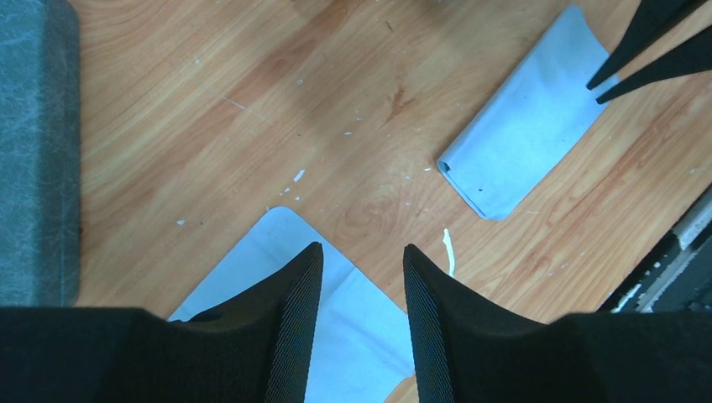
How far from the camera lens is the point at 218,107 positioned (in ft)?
0.662

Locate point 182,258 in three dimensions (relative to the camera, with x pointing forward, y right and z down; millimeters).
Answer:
(201, -100, 30)

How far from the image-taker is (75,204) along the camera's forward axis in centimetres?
18.4

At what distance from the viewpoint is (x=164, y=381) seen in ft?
0.130

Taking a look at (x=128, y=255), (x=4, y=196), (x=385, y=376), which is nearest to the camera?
(x=4, y=196)

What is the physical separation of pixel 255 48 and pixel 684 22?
0.301 meters

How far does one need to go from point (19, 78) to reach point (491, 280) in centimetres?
26.8

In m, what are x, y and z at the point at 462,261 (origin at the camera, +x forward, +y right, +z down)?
(0.235, 0.065, 0.036)

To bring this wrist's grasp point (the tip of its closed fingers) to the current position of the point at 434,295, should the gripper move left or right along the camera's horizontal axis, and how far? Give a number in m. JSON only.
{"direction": "right", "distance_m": 0.019}

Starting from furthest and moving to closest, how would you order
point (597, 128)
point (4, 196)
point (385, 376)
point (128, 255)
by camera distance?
point (597, 128)
point (385, 376)
point (128, 255)
point (4, 196)

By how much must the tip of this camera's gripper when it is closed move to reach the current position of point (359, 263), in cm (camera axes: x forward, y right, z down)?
(7.2, -0.1, 1.7)

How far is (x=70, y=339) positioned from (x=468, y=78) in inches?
9.38

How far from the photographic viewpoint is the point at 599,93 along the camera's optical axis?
0.805 feet

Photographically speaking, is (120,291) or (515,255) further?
(515,255)

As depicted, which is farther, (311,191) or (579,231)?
(579,231)

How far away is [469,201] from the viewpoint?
233mm

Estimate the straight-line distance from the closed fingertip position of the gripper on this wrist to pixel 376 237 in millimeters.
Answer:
74

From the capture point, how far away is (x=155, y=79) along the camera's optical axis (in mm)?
195

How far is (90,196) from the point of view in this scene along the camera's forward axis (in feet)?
0.626

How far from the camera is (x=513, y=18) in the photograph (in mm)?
235

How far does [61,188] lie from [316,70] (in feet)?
0.470

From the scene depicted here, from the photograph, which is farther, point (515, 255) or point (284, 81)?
point (515, 255)

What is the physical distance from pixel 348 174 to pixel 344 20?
91 millimetres

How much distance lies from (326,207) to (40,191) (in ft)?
0.439

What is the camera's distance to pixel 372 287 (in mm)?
223

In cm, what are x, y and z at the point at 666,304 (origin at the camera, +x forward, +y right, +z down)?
(26.9, 22.8, 7.4)

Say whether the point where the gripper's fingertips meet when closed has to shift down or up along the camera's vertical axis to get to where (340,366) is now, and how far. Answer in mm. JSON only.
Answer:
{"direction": "down", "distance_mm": 80}
